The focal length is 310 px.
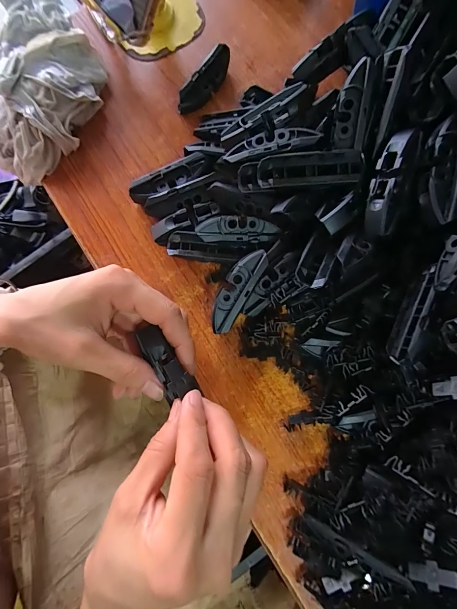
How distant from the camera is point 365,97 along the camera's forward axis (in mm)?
212

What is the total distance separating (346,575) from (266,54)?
0.45m

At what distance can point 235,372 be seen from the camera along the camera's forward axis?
25.0 centimetres

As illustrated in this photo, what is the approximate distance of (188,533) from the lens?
0.13 m

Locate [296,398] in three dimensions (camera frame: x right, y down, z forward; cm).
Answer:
(5.3, 7.4, 24.6)

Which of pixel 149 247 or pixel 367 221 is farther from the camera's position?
pixel 149 247

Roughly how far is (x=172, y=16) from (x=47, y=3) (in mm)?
113

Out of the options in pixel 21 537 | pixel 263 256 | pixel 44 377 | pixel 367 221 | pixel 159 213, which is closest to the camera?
pixel 367 221

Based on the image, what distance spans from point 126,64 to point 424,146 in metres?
0.29

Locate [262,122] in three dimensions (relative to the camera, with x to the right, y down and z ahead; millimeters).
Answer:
(26, -138, 234)

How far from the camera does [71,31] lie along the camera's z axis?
27.8 cm

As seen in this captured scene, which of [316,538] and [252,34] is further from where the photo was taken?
[252,34]

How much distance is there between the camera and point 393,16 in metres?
0.22

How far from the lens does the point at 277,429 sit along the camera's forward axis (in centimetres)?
24.1

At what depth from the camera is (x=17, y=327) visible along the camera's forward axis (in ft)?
0.57

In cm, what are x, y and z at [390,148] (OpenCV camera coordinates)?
(10.7, -10.3, 20.4)

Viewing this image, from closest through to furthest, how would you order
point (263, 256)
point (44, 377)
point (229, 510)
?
point (229, 510) → point (263, 256) → point (44, 377)

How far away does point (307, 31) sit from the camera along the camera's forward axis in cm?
31.6

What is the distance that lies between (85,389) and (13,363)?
10.4 centimetres

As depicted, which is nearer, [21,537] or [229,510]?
[229,510]

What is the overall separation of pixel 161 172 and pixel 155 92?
105 millimetres

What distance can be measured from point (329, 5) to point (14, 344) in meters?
0.43

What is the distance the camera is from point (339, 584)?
0.677ft
